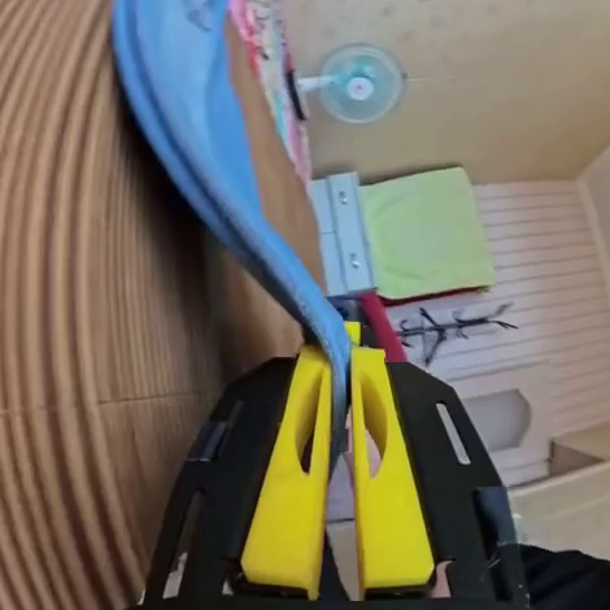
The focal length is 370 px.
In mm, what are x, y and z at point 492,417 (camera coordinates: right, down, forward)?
(1469, 864, 2546)

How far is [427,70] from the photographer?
5.383 feet

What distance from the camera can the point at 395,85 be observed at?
4.530 ft

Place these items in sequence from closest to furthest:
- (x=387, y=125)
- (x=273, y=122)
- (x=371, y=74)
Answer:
(x=273, y=122) → (x=371, y=74) → (x=387, y=125)

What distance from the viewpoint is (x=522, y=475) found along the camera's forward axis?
2.51m

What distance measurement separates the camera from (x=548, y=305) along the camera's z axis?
2731 millimetres

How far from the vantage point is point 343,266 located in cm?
242.8

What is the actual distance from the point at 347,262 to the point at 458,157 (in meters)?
1.21

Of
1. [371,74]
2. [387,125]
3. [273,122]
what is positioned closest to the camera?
[273,122]

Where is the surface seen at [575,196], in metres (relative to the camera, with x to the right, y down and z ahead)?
(2.503, -1.117, 2.817)

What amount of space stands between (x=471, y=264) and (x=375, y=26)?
1.74 metres

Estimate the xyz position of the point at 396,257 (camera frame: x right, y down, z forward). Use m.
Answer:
(0.640, -0.343, 2.552)

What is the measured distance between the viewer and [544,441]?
8.268ft

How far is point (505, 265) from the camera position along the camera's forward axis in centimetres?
280.6

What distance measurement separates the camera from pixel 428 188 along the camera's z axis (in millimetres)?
2590

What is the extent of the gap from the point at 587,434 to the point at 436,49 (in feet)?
10.22

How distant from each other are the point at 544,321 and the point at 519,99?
72.24 inches

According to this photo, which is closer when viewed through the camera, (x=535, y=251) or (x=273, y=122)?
(x=273, y=122)

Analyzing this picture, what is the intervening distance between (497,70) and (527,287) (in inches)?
72.52

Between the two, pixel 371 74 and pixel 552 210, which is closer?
pixel 371 74

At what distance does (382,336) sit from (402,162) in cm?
198.2

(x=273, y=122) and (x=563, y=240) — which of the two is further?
(x=563, y=240)

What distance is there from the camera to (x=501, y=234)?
2849mm
